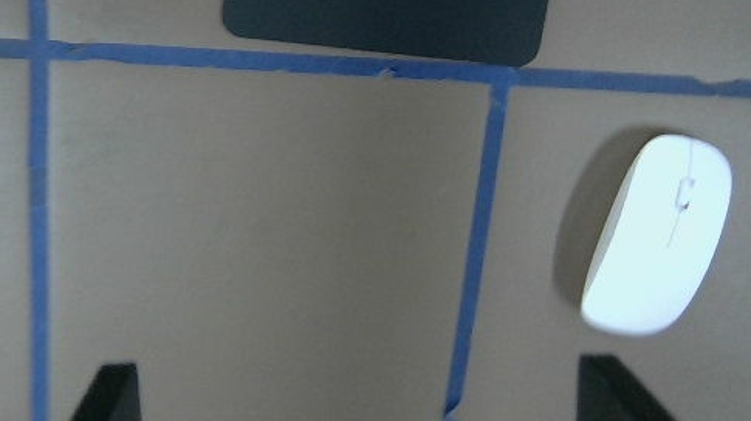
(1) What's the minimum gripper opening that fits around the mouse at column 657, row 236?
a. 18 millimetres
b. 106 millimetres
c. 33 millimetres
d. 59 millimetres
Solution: d.
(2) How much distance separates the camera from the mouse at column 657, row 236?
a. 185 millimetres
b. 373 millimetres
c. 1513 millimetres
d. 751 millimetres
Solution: b.
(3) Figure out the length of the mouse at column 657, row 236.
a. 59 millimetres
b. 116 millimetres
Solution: b.
